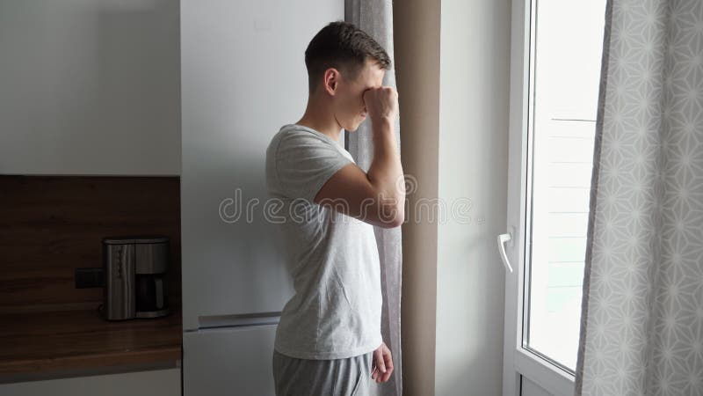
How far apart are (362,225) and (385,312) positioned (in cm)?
47

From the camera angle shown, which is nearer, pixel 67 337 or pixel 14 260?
pixel 67 337

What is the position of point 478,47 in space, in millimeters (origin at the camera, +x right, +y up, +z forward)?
(391, 465, 1477)

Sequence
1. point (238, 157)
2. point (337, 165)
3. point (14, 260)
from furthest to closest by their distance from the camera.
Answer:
point (14, 260) > point (238, 157) > point (337, 165)

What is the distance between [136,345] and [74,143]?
0.64 meters

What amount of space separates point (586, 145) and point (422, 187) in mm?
520

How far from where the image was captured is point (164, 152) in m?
1.53

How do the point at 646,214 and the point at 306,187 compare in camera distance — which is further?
the point at 306,187

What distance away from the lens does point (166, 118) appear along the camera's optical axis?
153cm

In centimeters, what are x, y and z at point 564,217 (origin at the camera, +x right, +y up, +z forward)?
(58, -5, 129)

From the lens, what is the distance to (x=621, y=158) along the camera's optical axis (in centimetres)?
75

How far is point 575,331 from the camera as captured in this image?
125 centimetres

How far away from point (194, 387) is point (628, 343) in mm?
1085

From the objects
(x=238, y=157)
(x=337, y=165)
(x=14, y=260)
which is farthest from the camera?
(x=14, y=260)

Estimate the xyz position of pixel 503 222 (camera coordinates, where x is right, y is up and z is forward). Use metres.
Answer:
(0.48, -0.08, 1.51)

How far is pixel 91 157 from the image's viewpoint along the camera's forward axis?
1475 millimetres

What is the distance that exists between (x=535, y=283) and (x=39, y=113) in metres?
1.56

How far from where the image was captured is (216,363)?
134cm

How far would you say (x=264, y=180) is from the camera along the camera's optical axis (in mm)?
1401

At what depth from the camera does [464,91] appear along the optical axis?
4.82 ft

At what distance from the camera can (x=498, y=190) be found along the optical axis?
1506 mm

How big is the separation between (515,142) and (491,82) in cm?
20

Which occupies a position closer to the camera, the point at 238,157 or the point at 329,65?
the point at 329,65
